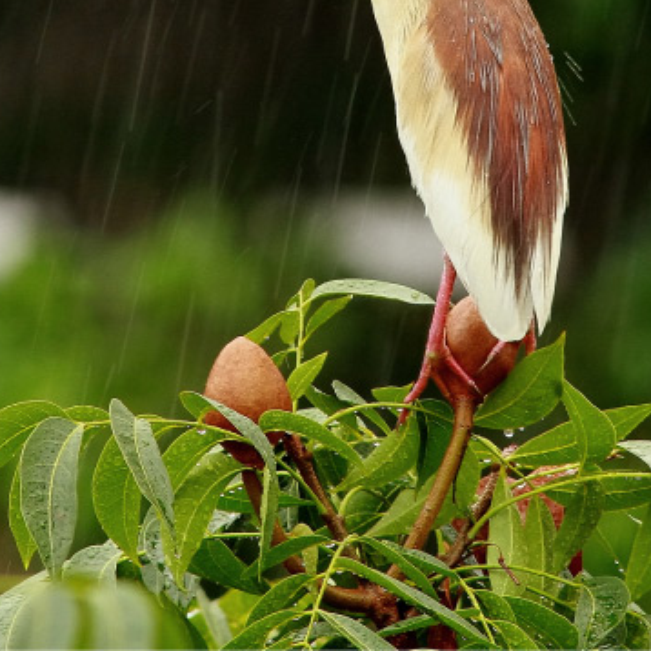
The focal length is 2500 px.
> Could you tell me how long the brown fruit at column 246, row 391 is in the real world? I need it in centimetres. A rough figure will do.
6 centimetres
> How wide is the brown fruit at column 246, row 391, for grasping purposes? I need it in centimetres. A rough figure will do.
4 centimetres
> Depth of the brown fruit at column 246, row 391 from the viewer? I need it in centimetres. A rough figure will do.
121 centimetres
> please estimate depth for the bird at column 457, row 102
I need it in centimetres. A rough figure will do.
132 centimetres
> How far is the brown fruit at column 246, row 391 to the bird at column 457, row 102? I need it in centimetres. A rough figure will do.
21 centimetres
